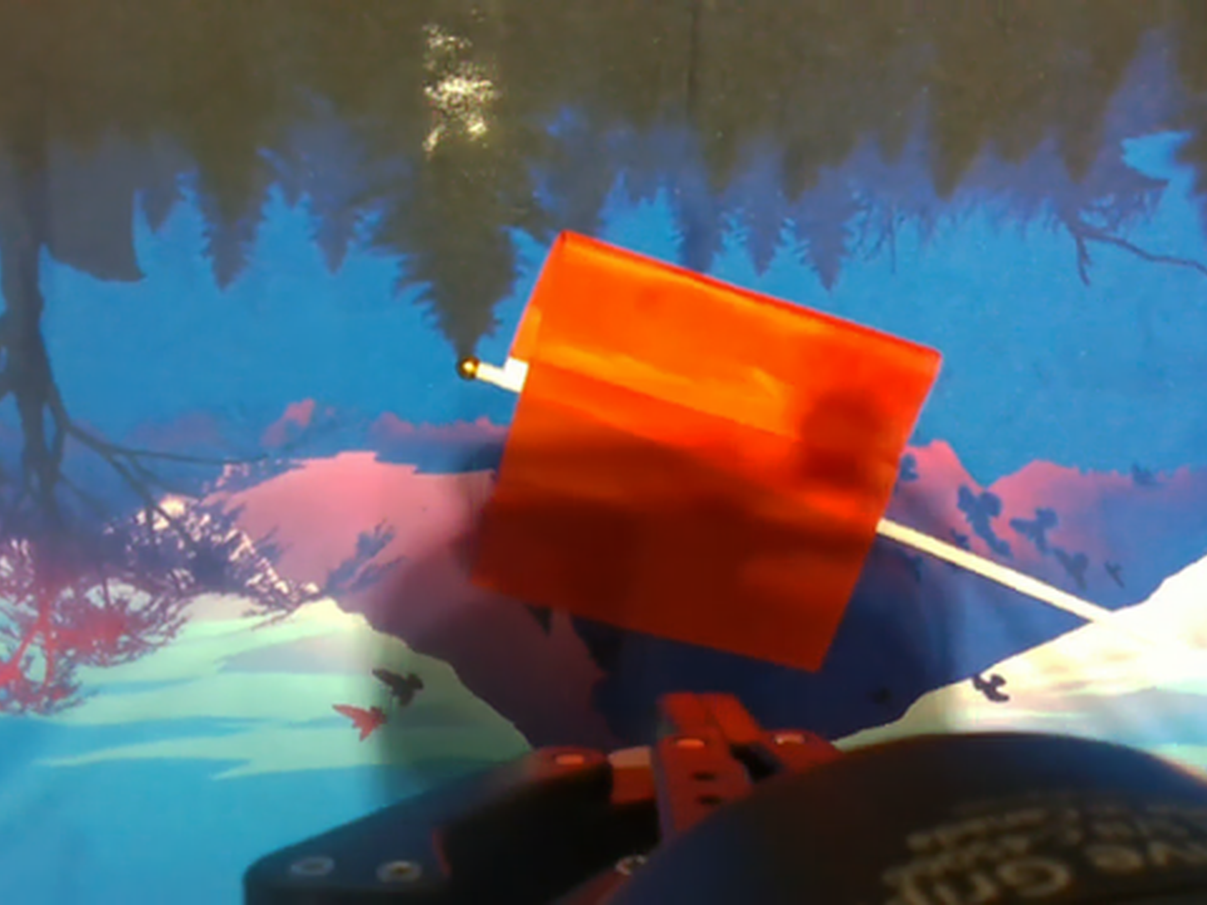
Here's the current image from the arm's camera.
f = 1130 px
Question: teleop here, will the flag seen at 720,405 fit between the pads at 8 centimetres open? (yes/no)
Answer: No.

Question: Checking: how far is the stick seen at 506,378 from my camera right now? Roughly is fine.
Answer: 41 centimetres.

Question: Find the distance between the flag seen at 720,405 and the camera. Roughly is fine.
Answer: 42 centimetres.

